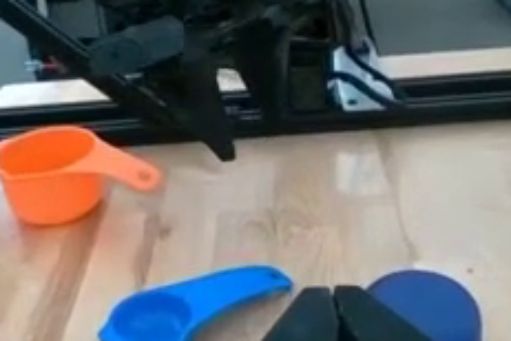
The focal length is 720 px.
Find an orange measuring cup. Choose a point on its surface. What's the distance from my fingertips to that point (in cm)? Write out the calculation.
Where the fingertips would meet: pixel (327, 316), depth: about 10.9 cm
Orange measuring cup: pixel (56, 162), depth: about 57.9 cm
Ahead = object depth - fingertip depth = 57.9 - 10.9 = 47.0 cm
Right of the fingertips: about -17.3 cm
Down from the fingertips: about -4.4 cm
Distance = sqrt(ahead^2 + right^2 + down^2) = sqrt(47.0^2 + (-17.3)^2 + (-4.4)^2) = 50.3 cm
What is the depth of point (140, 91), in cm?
64.6
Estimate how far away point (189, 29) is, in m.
0.409
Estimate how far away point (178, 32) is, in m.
0.400
